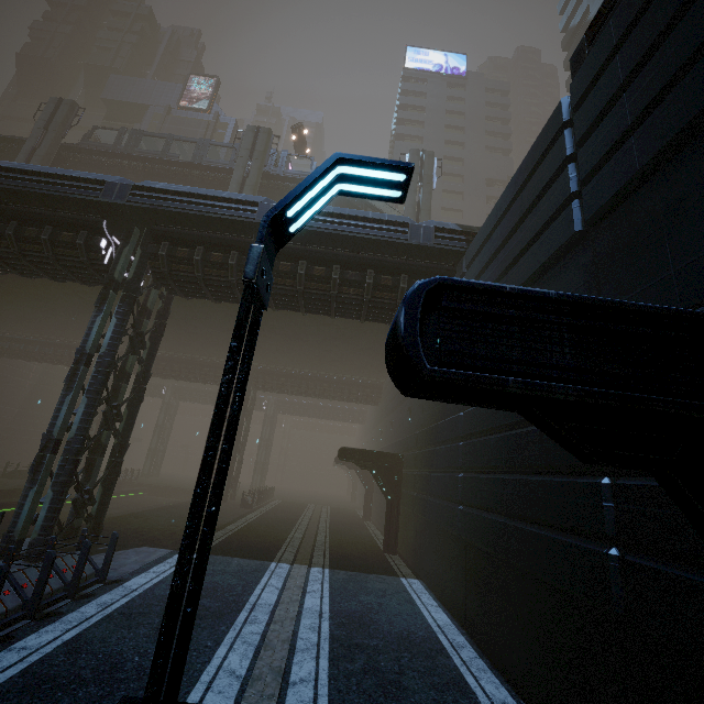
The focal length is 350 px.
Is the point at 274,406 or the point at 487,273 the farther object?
the point at 274,406

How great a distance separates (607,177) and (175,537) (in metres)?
19.3

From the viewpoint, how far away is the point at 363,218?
46.2 feet

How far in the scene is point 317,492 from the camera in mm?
57688

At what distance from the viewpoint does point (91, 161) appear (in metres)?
30.6

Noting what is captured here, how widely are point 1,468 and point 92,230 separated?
36402mm

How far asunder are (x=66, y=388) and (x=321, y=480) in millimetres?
59037

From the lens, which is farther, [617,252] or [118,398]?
[118,398]

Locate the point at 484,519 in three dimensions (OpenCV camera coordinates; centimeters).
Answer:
(327, 414, 868)

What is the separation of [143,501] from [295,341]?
22.4 m

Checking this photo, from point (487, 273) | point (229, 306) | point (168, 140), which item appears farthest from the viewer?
point (168, 140)

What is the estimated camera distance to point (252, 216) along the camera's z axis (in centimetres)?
1370

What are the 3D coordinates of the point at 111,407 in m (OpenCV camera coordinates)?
(-8.94, 2.07, 13.09)

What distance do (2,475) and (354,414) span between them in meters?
33.9

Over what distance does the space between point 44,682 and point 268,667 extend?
139 inches

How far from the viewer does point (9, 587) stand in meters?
7.32

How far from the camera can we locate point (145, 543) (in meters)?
14.1

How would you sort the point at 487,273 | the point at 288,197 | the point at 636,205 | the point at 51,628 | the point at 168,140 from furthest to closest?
the point at 168,140
the point at 487,273
the point at 51,628
the point at 636,205
the point at 288,197

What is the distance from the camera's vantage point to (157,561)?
12109mm

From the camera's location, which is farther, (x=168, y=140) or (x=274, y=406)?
(x=274, y=406)

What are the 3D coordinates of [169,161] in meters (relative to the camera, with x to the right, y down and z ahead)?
(-15.64, -16.40, 30.25)

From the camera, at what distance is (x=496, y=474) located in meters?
8.52

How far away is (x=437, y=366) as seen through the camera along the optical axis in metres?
2.17
